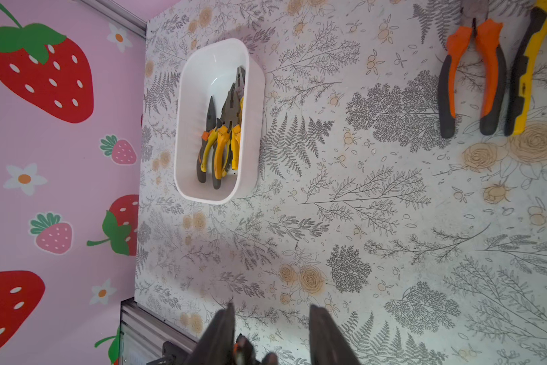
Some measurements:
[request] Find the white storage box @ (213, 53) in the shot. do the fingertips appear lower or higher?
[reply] Lower.
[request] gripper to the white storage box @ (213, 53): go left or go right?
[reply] Left.
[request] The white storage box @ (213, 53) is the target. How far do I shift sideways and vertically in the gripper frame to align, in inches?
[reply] 4.1 inches left and 4.6 inches up.
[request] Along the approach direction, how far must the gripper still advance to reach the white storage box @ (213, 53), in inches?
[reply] About 15.9 inches.
